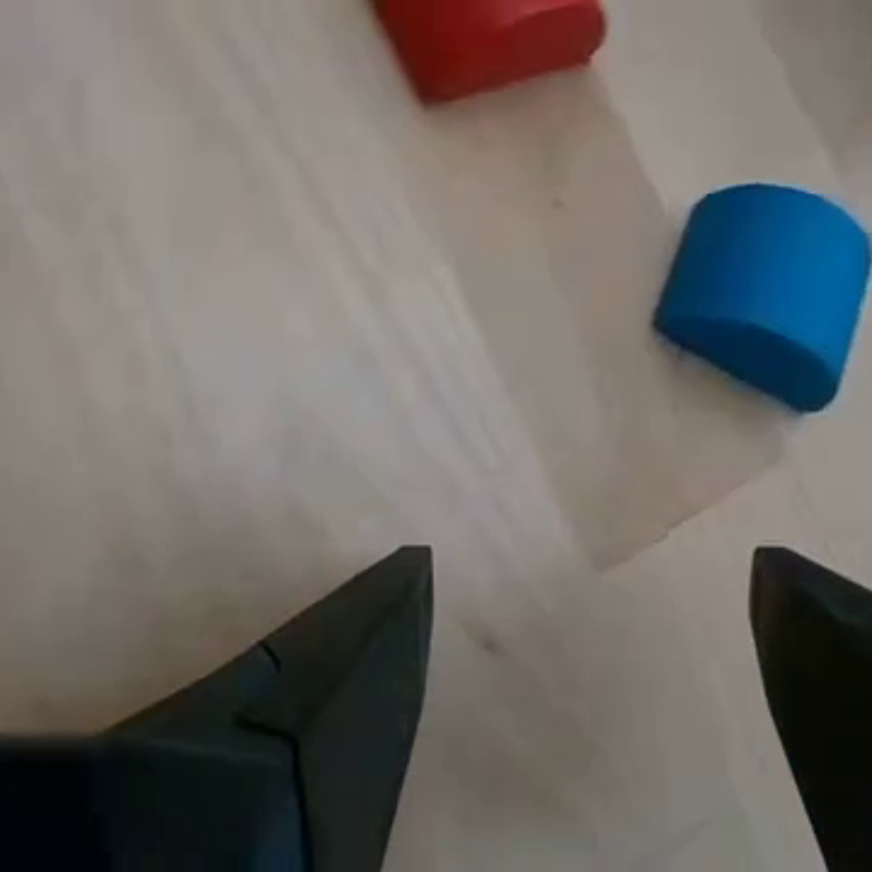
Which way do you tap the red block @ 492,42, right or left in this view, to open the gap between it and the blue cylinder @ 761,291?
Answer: left
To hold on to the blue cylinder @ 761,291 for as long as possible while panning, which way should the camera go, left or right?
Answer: right
